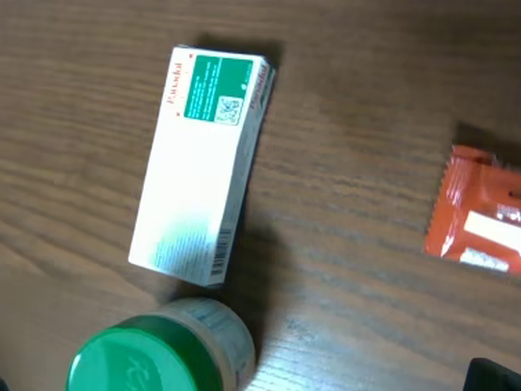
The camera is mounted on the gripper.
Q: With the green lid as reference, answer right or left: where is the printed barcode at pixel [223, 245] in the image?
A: right
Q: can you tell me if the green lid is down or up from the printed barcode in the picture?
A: down
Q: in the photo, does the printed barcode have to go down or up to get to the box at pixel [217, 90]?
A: up
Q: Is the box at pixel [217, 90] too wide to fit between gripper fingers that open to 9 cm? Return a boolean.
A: False
